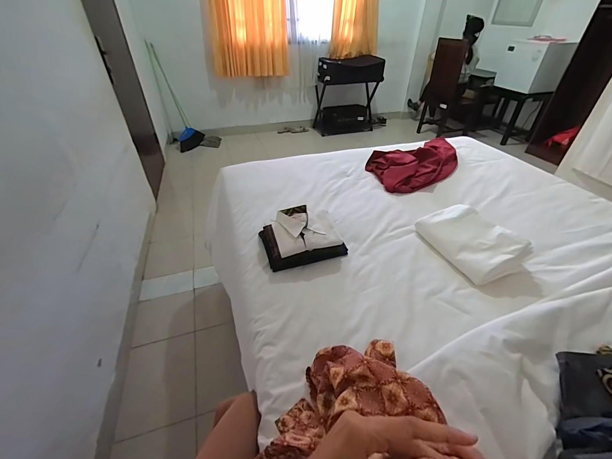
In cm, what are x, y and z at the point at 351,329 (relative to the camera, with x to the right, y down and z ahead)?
(11.2, 24.7, 69.9)

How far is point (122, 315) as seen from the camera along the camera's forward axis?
3.988 feet

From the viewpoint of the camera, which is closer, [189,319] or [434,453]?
[434,453]

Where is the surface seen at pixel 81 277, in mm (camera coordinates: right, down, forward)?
(-790, 169, 997)

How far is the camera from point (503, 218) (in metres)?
1.091

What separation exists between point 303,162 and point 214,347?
3.049 ft

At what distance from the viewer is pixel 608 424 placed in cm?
47.6

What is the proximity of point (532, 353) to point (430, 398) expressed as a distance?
0.330 meters

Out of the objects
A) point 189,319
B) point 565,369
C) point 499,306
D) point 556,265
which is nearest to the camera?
point 565,369

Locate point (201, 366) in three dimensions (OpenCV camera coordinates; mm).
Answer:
(-443, 582, 1205)

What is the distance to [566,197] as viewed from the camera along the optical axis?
1.156 m

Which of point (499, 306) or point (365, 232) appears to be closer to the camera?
point (499, 306)

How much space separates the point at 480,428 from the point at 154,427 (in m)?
1.130

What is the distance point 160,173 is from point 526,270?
2.608 m

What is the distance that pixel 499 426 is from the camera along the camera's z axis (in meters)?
0.506

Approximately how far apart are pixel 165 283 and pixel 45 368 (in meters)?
0.734

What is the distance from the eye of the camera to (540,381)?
568 millimetres

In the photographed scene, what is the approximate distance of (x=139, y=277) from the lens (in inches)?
58.95

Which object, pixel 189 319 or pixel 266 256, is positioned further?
pixel 189 319

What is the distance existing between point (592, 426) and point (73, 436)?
48.57 inches

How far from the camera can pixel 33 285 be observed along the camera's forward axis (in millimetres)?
833

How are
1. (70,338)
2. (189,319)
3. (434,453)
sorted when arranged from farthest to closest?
(189,319) > (70,338) > (434,453)

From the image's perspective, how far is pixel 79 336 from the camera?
1041 millimetres
